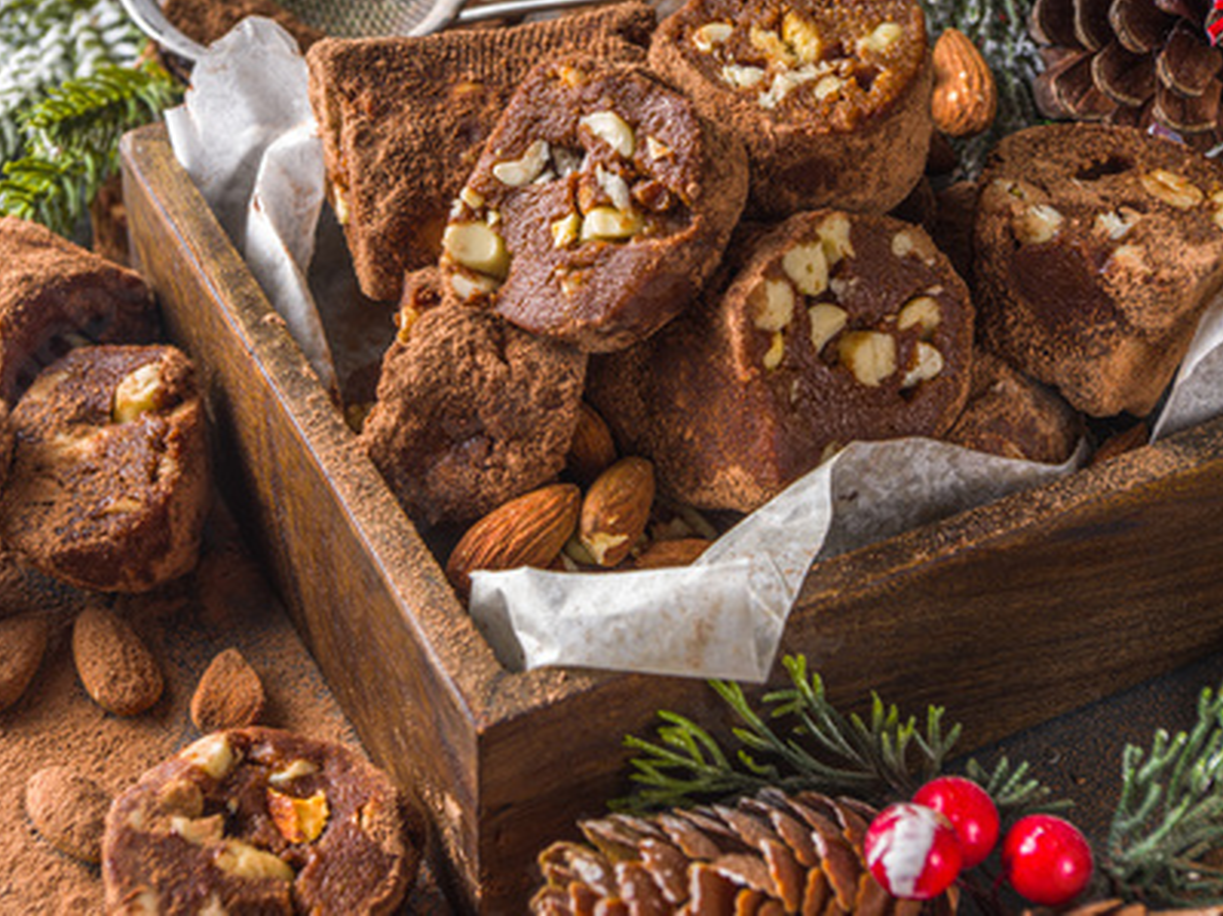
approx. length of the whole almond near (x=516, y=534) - 2.2 centimetres
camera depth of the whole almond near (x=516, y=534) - 32.0 centimetres
